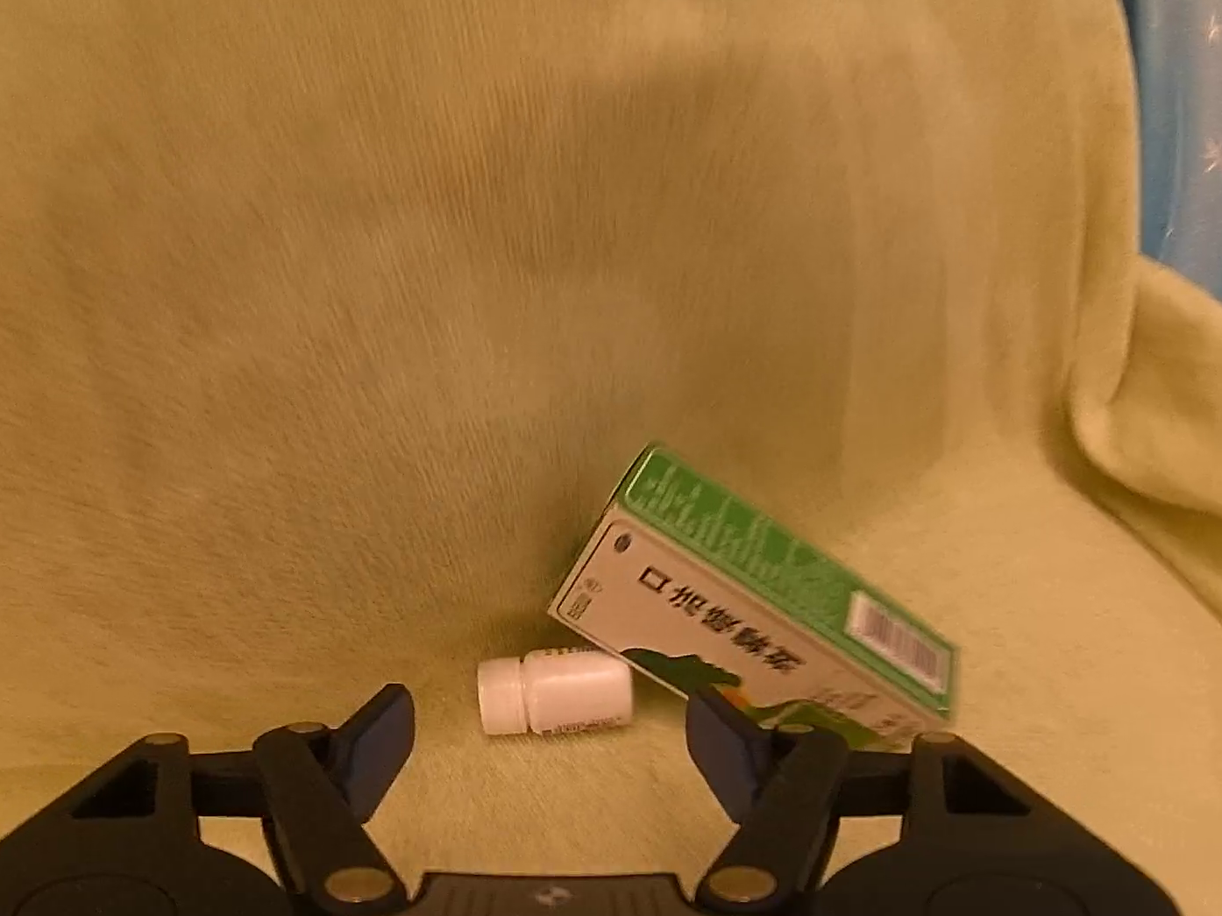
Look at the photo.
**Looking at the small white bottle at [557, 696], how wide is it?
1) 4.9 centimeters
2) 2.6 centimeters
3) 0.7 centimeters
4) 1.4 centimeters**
2

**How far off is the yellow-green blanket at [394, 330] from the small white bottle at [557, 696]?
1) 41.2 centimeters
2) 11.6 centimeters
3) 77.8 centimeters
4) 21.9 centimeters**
2

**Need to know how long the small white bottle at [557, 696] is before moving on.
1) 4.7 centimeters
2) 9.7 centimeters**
1

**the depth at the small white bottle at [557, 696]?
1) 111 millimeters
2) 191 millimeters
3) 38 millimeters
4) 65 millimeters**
2

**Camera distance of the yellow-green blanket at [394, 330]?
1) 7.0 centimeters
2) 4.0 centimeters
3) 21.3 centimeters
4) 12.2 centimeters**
4

